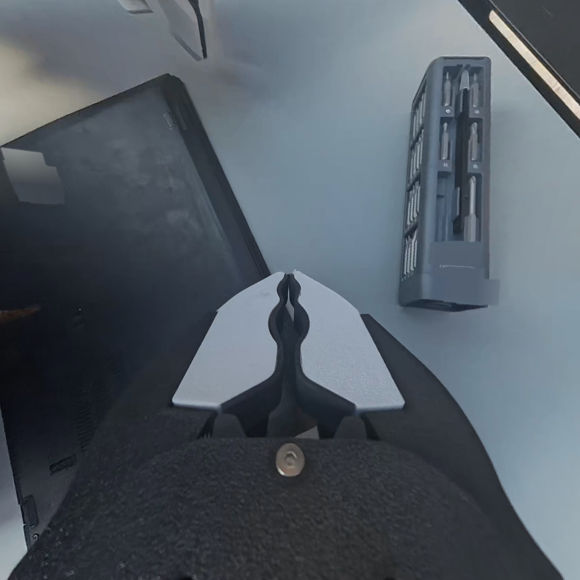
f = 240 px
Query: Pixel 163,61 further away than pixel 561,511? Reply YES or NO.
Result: YES
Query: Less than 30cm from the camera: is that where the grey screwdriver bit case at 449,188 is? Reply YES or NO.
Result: YES
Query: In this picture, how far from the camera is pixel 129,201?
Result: 19.3cm
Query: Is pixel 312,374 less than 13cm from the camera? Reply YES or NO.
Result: YES
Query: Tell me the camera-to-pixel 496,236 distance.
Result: 17.9cm
